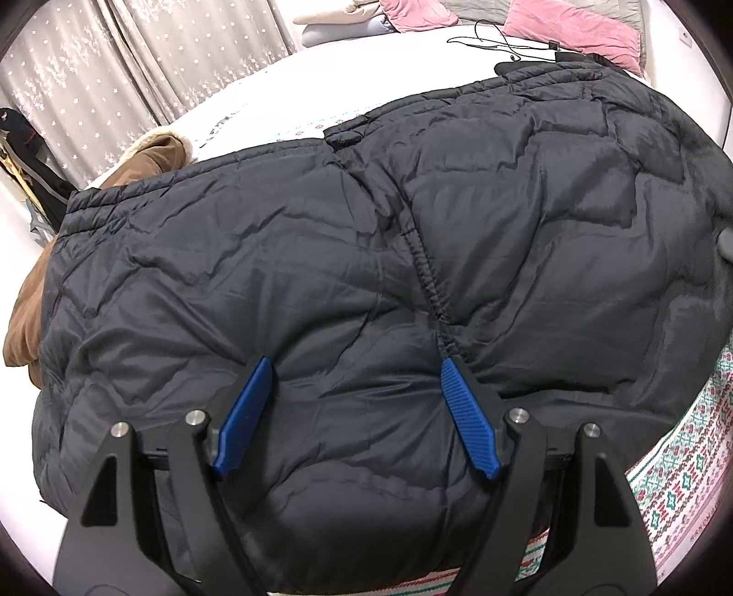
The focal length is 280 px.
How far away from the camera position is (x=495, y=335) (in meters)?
0.114

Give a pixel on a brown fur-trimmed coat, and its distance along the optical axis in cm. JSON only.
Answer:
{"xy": [146, 155], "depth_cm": 32.6}

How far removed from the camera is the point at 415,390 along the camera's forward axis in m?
0.111

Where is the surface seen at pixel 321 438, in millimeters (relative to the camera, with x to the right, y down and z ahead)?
(-13, 57, 98)

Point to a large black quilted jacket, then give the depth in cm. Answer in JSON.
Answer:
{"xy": [412, 256], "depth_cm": 13.5}

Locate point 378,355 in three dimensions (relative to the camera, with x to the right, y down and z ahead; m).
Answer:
(0.009, 0.026, 0.115)

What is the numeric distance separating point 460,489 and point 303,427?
66mm

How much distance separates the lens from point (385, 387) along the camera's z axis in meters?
0.112

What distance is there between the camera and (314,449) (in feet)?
0.317

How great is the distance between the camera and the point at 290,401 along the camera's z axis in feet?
0.368

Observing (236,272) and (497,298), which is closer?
(497,298)

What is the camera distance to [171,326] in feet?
0.429

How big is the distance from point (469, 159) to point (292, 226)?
0.371 ft

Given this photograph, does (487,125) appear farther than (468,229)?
Yes

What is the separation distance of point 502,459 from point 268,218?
0.535 feet

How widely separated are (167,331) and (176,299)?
0.063ft

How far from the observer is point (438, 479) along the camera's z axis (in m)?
0.085

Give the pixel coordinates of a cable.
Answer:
(495, 44)

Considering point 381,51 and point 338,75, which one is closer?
point 338,75

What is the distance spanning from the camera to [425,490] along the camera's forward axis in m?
0.083
